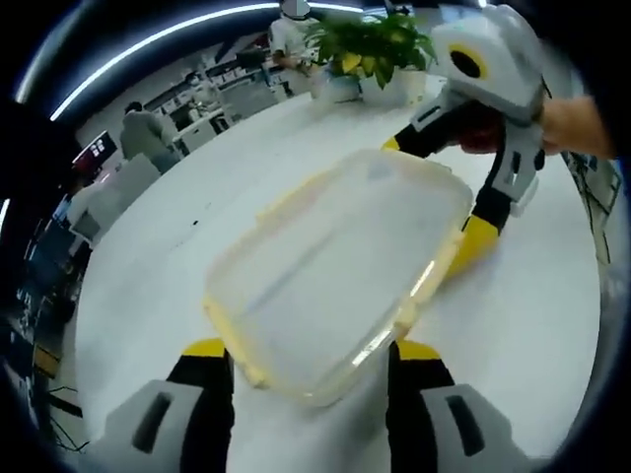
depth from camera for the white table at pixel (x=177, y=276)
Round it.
roughly 23 centimeters
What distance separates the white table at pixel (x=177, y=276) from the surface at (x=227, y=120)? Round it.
roughly 257 centimeters
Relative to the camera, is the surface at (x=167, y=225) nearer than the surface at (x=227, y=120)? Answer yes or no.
yes
